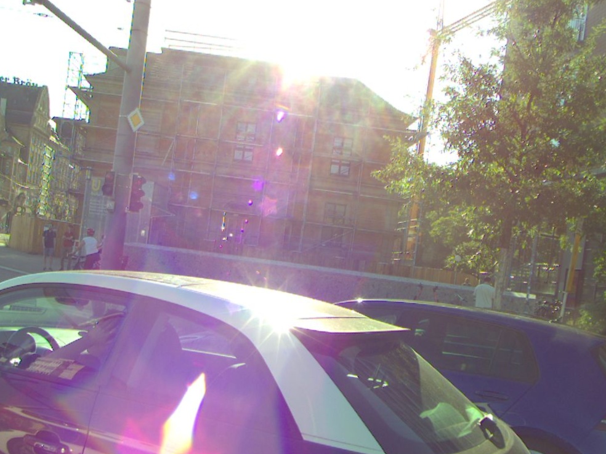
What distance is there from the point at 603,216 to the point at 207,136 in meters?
30.4

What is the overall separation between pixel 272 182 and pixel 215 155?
3964 mm

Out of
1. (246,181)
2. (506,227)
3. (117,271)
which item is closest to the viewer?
(117,271)

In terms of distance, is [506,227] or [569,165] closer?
[569,165]

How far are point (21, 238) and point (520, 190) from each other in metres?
31.3

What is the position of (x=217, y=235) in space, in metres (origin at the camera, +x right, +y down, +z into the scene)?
(-5.18, 0.47, 36.11)

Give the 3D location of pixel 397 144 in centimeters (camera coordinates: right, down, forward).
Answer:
(154, -131, 1055)

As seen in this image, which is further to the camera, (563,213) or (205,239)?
(205,239)

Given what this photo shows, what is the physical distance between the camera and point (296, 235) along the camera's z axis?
38505 mm

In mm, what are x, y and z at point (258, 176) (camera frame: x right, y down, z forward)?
(-2824, -2962, 37570)

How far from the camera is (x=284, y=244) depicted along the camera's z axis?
38336 millimetres

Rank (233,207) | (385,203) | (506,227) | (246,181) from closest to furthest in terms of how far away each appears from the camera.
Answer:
(506,227) → (246,181) → (385,203) → (233,207)

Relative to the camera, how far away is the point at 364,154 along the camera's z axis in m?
39.1

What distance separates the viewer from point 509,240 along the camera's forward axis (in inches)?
398

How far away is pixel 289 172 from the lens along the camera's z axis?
37727 mm

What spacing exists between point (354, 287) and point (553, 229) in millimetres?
11053

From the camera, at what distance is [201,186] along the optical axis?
122 ft

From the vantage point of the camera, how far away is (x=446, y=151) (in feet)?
33.5

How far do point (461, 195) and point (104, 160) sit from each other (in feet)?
102

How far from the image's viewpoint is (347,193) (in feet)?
124

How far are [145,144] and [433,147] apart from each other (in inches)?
1181

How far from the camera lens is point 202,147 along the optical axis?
37.2m

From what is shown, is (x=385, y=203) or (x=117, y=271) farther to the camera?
(x=385, y=203)
